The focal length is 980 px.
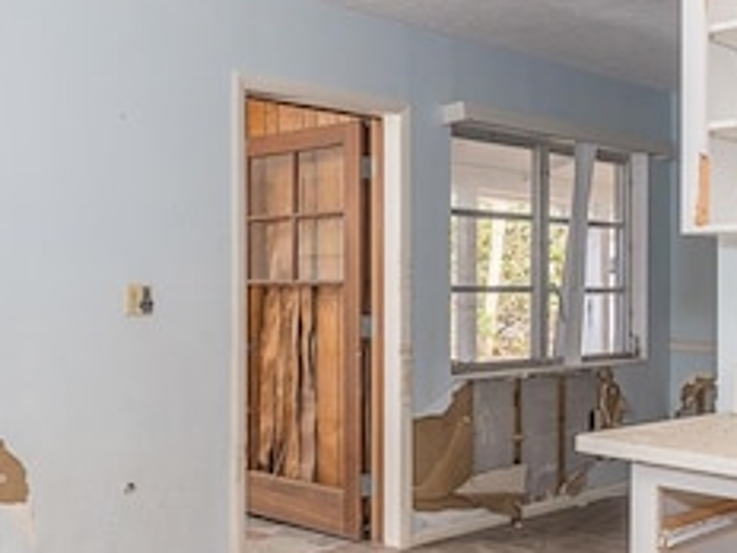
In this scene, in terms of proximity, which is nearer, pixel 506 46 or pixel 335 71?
pixel 335 71

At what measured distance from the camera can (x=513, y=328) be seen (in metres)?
5.73

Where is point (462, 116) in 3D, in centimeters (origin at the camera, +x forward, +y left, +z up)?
(504, -44, 80)

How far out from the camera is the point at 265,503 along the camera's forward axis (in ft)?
17.7

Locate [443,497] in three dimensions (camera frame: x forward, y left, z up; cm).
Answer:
(508, -36, -113)

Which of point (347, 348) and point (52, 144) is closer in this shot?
point (52, 144)

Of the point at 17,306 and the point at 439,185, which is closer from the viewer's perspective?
the point at 17,306

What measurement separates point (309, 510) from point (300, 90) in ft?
7.24

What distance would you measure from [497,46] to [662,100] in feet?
6.04

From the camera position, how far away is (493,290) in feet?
18.3

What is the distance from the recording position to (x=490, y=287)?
219 inches

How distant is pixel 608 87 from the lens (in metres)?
6.23

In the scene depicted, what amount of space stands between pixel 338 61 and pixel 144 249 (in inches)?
54.1

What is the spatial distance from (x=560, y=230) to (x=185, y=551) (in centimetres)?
311

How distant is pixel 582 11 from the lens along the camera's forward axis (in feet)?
15.5

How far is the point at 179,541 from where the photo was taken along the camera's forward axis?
152 inches

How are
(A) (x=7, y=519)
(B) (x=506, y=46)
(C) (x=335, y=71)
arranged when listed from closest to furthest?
1. (A) (x=7, y=519)
2. (C) (x=335, y=71)
3. (B) (x=506, y=46)

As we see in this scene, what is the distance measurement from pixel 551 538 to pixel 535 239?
1681 mm

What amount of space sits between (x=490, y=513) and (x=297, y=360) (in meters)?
1.31

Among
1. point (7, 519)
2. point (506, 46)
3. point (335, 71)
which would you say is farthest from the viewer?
point (506, 46)

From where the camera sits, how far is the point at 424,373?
5.00 m

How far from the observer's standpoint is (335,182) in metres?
5.13

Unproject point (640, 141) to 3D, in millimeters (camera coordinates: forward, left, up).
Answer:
(6210, -1601, 810)
